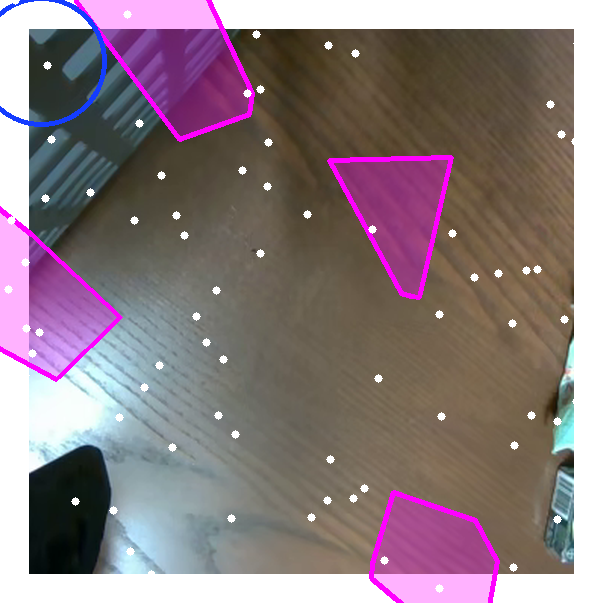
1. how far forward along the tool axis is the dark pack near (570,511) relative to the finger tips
approx. 18.5 cm
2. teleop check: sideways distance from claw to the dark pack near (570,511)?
right 16.9 cm
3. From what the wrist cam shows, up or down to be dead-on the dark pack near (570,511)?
down
